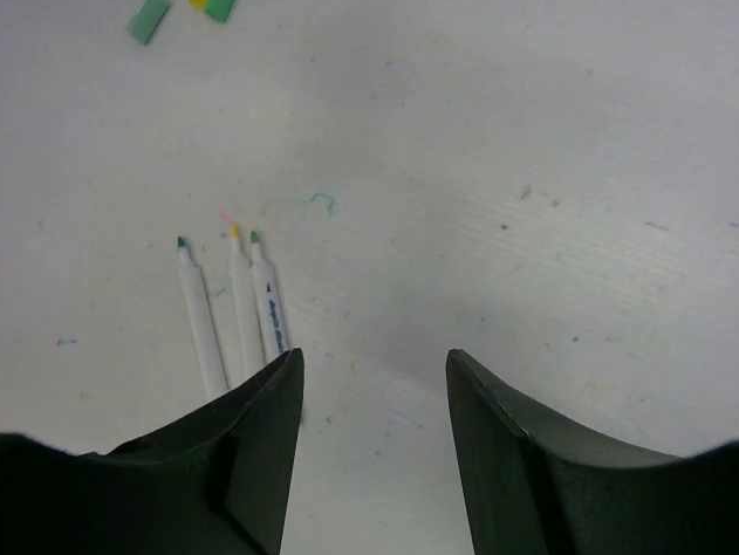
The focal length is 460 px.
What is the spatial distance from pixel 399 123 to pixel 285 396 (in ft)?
0.58

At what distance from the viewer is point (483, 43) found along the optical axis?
0.24 meters

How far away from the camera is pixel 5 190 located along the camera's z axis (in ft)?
1.02

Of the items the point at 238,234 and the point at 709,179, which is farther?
the point at 238,234

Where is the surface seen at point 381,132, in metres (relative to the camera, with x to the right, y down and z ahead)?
(0.006, -0.078, 0.249)

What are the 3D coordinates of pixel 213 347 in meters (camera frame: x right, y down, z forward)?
(-0.091, 0.041, 0.270)

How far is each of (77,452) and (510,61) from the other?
0.35m

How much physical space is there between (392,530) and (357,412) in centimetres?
6.7

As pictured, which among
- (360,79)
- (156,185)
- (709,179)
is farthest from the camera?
(156,185)

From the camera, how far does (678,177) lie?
0.21 m

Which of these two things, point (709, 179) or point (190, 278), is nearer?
point (709, 179)

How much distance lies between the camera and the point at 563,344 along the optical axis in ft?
0.74

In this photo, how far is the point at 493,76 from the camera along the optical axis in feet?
0.77

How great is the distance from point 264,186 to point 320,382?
116 mm

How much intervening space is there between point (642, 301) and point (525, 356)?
0.06m

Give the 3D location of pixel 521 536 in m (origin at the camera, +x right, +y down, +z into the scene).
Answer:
(0.024, 0.041, 0.071)

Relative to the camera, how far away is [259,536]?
93 mm

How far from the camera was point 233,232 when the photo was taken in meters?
0.26

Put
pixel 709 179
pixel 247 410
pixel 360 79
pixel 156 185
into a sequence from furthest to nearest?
1. pixel 156 185
2. pixel 360 79
3. pixel 709 179
4. pixel 247 410

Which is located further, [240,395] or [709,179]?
[709,179]

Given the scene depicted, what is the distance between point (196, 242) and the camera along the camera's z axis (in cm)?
27.6

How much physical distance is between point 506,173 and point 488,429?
0.17 m

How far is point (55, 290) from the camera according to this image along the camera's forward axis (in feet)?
0.99
